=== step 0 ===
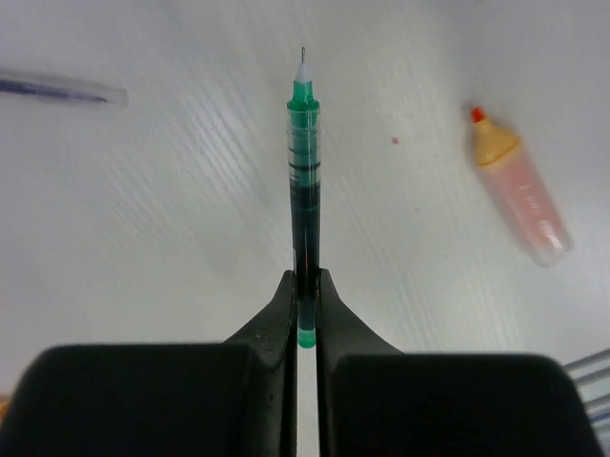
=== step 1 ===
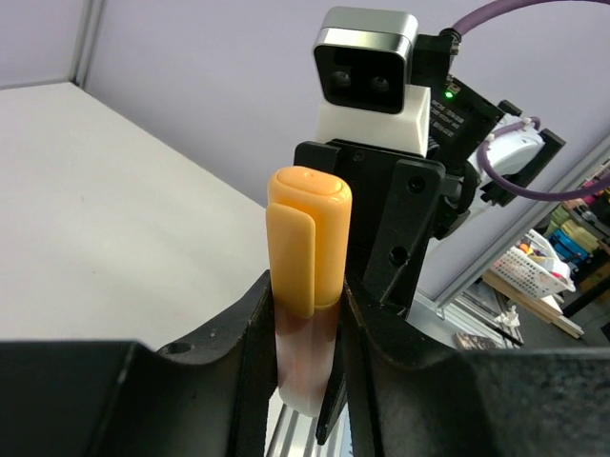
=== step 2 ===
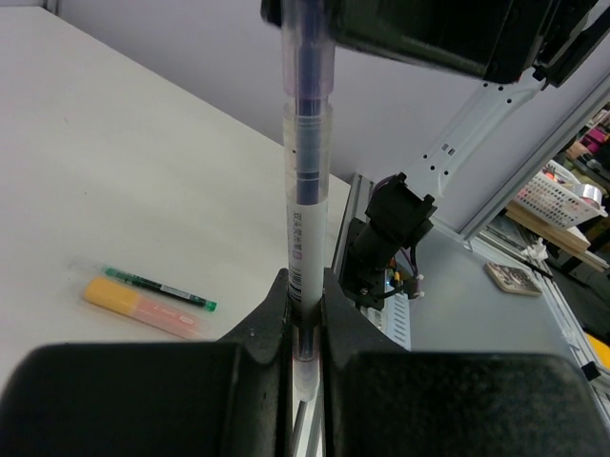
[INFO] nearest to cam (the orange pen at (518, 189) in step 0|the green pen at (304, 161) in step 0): the green pen
